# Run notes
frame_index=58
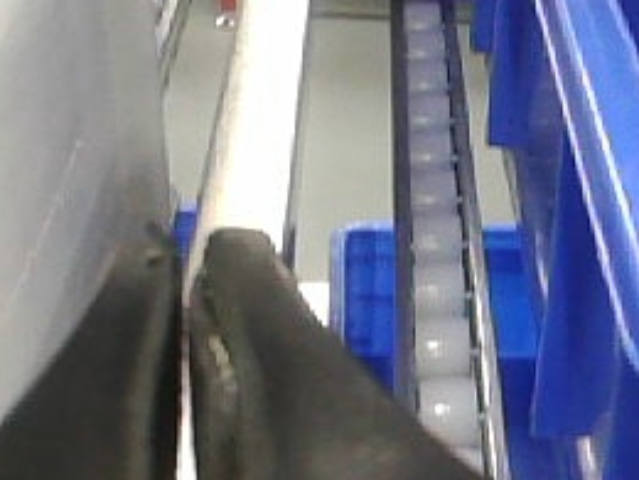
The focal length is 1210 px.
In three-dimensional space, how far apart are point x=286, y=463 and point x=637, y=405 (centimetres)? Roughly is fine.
It's about 17 cm.
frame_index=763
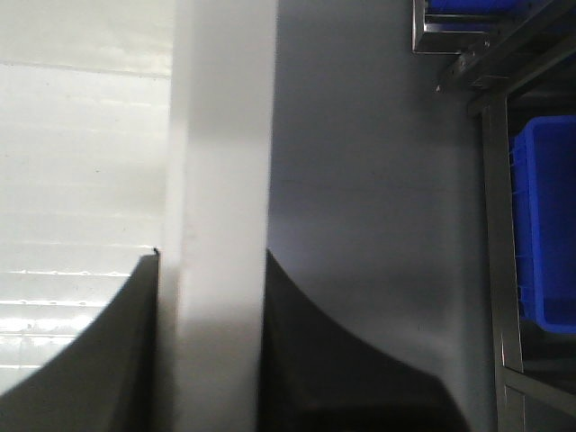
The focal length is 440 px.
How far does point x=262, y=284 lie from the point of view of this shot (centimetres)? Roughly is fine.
That's 9 cm.
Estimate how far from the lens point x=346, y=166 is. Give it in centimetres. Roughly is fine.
100 cm.
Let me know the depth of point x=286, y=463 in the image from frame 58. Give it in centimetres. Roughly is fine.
Around 8 cm.
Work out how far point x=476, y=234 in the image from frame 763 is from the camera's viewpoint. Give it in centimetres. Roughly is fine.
Approximately 104 cm.
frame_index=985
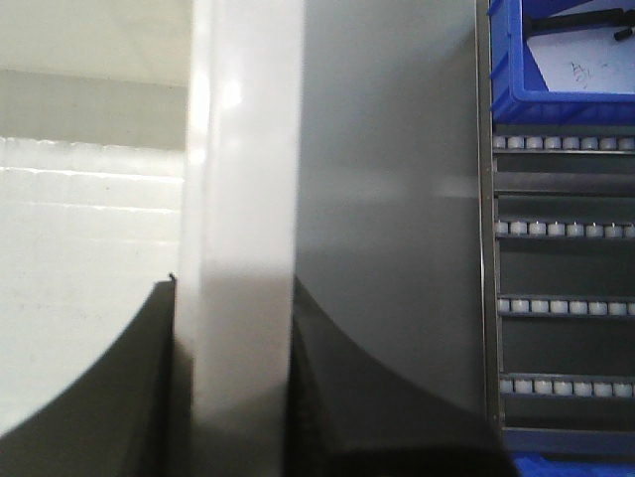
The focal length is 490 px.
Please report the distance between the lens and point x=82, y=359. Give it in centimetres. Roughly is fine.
About 27 cm from the camera.
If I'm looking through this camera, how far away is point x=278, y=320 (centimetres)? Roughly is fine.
Depth: 9 cm.
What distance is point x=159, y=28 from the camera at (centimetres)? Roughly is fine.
Looks like 23 cm.
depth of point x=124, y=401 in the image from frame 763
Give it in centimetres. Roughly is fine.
It's roughly 6 cm from the lens.
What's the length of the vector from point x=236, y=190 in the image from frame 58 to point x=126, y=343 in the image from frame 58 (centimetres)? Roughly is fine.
Straight line: 42 cm.
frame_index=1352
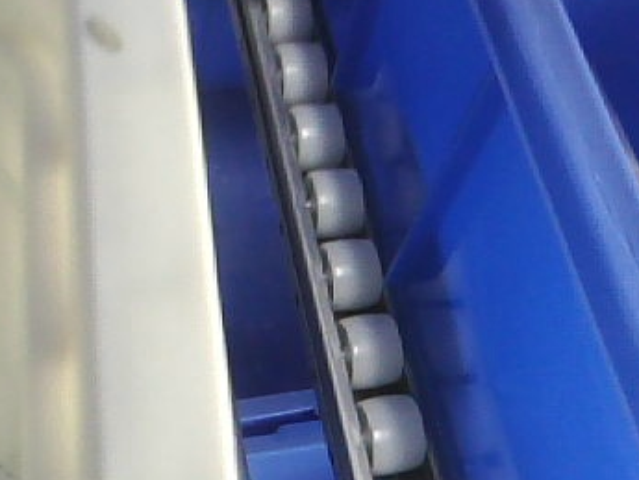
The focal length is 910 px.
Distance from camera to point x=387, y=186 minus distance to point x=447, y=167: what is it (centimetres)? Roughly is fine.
It's 8 cm farther away.
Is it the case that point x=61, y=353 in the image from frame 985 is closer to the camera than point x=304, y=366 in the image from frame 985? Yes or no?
no
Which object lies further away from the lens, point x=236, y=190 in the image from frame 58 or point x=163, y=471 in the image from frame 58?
Point x=236, y=190 in the image from frame 58 is farther.
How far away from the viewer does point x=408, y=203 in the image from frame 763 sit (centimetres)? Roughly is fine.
It's 100 cm away.
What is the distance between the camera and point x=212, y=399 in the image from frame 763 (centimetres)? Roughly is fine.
Roughly 9 cm from the viewpoint.
